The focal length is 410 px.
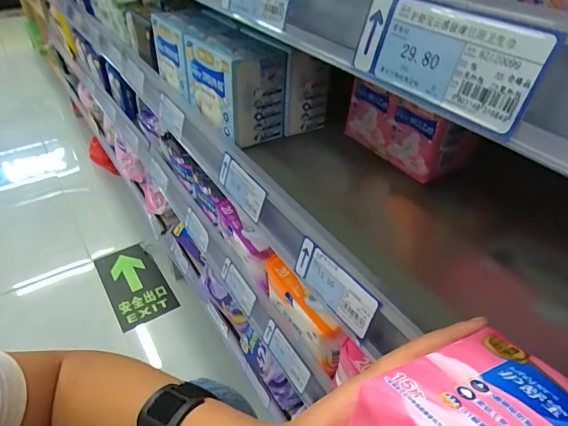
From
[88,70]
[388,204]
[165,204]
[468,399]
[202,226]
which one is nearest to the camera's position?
[468,399]

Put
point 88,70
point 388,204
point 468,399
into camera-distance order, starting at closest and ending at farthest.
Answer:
1. point 468,399
2. point 388,204
3. point 88,70

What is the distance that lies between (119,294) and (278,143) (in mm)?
811

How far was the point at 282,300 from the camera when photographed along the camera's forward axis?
1.543 ft

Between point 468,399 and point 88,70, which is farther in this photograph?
point 88,70

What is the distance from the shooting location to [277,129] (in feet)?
1.676

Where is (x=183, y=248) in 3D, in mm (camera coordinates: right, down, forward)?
(-233, 81, 941)

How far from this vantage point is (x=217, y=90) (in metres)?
0.476

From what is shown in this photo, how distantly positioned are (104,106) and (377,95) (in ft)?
3.001

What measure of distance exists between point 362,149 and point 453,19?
33.5 cm

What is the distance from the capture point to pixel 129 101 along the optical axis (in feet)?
3.299

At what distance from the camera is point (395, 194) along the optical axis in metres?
0.438

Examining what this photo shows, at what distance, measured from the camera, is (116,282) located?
1.146 m

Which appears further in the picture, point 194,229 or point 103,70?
point 103,70

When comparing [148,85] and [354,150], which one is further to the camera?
[148,85]

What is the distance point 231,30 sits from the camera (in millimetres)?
495

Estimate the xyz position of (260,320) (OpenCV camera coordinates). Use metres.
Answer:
(-0.031, 0.146, 0.551)

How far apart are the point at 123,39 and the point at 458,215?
66.6 cm

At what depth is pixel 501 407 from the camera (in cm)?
15.4

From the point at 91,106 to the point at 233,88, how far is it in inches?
50.74

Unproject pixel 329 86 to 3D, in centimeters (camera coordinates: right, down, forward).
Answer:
(5.8, -16.1, 52.0)

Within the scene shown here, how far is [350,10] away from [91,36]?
35.68 inches

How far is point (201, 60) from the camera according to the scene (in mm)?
477
